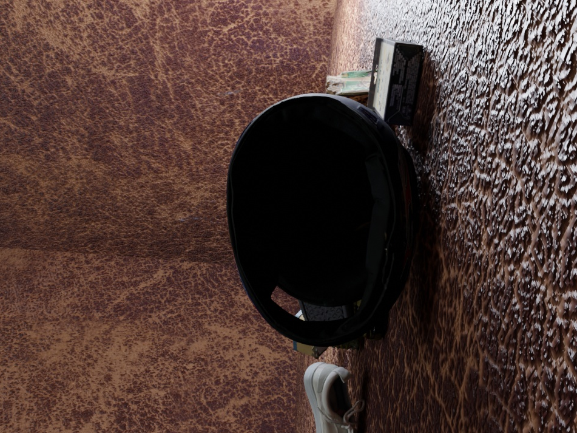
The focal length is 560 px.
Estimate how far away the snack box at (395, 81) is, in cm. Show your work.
Opposite edges: (400, 41), (388, 123)
Real size ≈ 12.3 cm
Size in the image = √((400 − 388)² + (123 − 41)²) = 83 px
Depth = focal length × real size / size in the image = 560 × 12.3 / 83 = 83.0 cm
